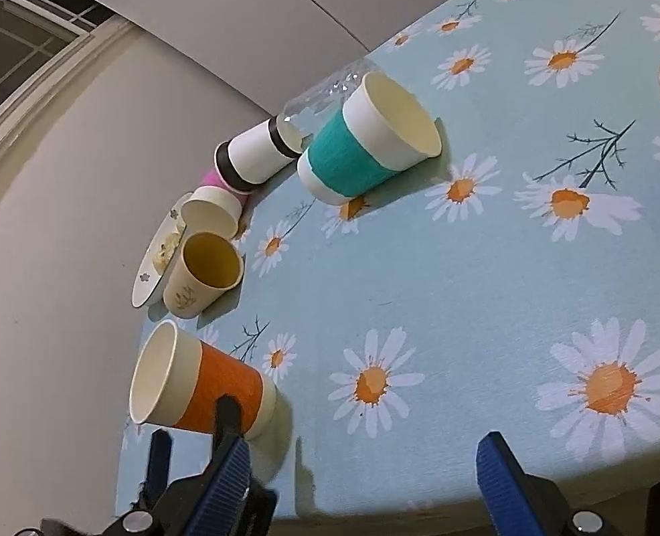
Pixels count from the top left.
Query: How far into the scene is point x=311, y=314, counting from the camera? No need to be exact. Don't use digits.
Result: Thirty centimetres.
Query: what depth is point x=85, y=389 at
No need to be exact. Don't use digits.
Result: Seventy-three centimetres.
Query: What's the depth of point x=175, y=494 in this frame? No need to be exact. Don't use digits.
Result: Eight centimetres.
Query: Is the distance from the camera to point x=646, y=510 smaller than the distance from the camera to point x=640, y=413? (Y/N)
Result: N.
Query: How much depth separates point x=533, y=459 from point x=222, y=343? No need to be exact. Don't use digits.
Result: Twenty-five centimetres.
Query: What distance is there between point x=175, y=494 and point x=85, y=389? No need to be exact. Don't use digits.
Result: Eighty-three centimetres.
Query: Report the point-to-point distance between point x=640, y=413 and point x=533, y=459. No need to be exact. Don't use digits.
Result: Five centimetres.
